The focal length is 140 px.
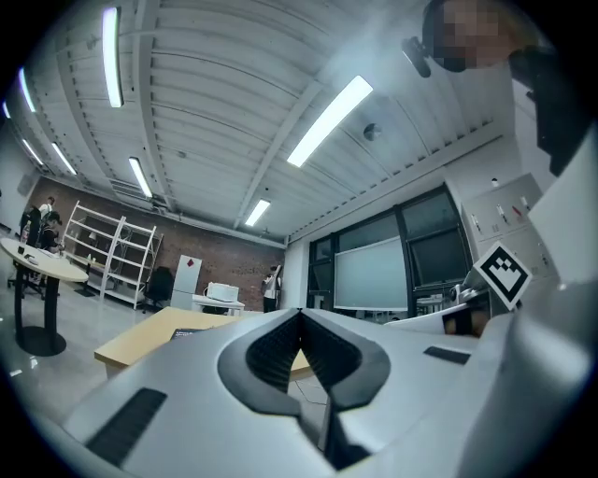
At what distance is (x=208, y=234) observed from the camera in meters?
3.826

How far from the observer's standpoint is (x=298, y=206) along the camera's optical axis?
3160 millimetres

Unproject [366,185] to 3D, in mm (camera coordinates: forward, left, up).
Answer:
(2310, -1254, 976)

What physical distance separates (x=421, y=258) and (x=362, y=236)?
132.4 cm

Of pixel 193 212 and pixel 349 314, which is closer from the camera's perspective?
pixel 349 314

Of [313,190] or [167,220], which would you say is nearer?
[313,190]

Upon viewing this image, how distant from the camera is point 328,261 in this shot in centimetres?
348.9

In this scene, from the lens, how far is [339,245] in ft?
11.328

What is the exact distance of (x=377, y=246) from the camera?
2.484 meters

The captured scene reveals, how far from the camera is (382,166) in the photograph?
1873mm

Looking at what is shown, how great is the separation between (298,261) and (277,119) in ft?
11.248

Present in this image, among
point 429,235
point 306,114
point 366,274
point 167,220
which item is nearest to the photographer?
point 306,114

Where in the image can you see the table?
(150, 335)

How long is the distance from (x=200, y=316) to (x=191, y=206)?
364.9 cm

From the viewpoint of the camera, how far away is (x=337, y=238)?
11.548 feet

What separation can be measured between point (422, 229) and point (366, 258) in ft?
3.768

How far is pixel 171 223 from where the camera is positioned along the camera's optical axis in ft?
10.812

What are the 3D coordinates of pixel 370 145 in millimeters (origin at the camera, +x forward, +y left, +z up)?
(1577, -989, 1275)
